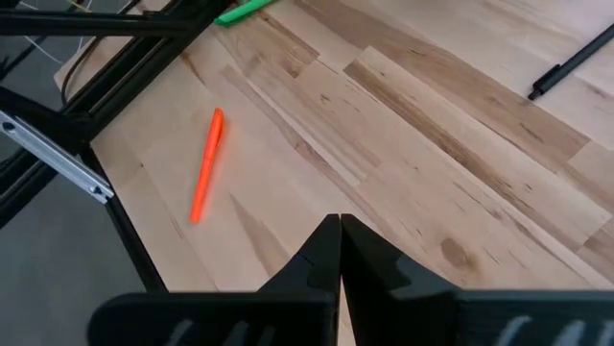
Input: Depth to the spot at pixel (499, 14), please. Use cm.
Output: Depth: 32.9 cm.
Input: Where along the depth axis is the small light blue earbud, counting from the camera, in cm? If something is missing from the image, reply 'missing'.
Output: missing
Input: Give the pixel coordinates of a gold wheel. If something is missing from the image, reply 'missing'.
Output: missing
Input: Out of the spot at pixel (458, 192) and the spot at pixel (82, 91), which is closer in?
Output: The spot at pixel (458, 192), it seems.
